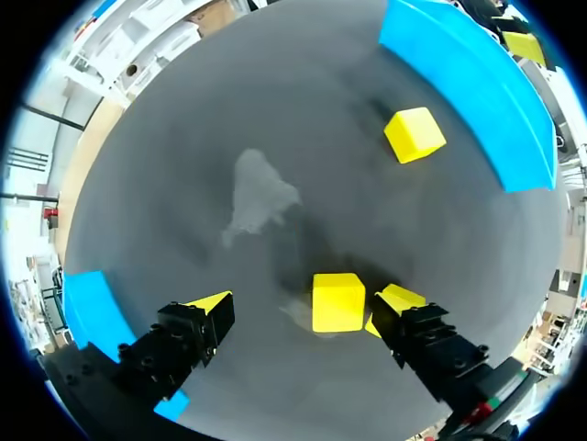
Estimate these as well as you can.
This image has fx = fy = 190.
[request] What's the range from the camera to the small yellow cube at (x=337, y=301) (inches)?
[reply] 4.0 inches, roughly.
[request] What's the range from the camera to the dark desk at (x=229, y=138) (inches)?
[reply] 5.4 inches, roughly.
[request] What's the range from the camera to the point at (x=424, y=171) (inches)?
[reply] 5.1 inches, roughly.
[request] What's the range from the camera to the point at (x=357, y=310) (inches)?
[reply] 4.0 inches, roughly.
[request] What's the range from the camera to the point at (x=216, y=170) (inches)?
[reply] 5.4 inches, roughly.
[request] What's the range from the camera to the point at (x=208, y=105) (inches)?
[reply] 5.5 inches, roughly.
